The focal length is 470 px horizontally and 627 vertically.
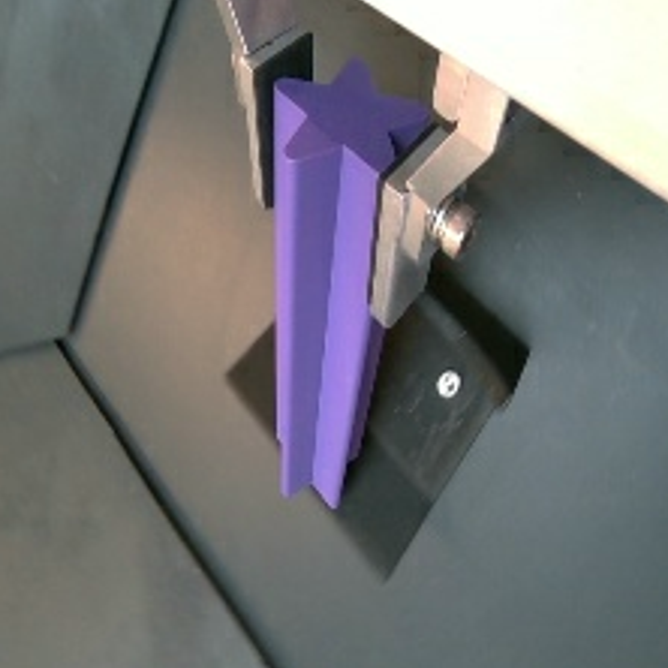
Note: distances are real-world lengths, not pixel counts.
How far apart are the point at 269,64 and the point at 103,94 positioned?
0.776 feet

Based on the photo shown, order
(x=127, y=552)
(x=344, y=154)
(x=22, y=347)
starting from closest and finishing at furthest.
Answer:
(x=344, y=154) < (x=127, y=552) < (x=22, y=347)

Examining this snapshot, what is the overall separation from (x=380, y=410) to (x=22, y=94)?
0.28 meters

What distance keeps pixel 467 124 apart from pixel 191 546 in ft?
1.03

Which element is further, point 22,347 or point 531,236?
point 22,347

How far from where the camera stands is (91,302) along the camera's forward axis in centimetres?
36.6

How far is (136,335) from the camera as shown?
0.35m

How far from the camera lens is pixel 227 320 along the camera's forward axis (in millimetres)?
308

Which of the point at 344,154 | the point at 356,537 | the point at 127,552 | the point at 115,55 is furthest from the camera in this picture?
the point at 127,552

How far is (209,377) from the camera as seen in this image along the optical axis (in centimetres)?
32.0

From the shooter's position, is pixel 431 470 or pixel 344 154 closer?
pixel 344 154

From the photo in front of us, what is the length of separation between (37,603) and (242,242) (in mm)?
235

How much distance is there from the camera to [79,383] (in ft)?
1.23

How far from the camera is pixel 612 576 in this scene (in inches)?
8.78

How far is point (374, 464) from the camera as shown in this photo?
255 mm

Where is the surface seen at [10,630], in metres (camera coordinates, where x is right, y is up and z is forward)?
(-0.219, -0.151, 0.308)

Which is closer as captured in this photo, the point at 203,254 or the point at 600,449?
the point at 600,449

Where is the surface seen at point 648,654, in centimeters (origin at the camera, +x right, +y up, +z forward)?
(14.3, -10.9, 22.0)

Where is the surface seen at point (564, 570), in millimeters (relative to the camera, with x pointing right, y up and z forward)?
(111, -86, 232)

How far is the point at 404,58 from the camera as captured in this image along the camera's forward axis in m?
0.24

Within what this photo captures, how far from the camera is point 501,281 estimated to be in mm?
231

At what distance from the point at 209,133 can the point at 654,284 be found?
251 millimetres

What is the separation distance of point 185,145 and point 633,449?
0.28 metres
